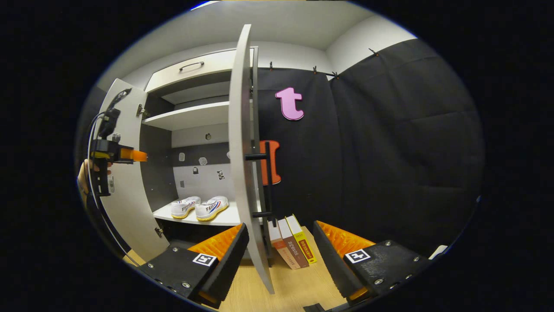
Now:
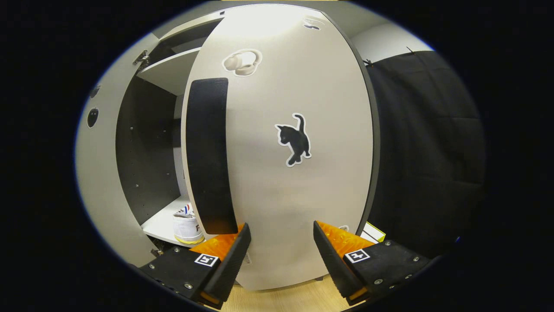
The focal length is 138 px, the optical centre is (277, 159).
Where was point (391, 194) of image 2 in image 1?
[354, 202]
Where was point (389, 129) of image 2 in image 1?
[348, 142]
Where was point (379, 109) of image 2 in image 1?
[340, 123]
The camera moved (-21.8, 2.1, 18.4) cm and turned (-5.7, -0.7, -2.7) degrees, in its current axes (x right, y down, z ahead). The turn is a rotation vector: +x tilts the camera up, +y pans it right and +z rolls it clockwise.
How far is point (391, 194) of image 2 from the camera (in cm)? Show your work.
Match in image 1: (354, 202)
Lens distortion: too large to triangulate
Estimated depth ≈ 64.9 cm
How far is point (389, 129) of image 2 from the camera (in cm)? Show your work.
Match in image 1: (348, 142)
Lens distortion: too large to triangulate
Estimated depth ≈ 68.2 cm
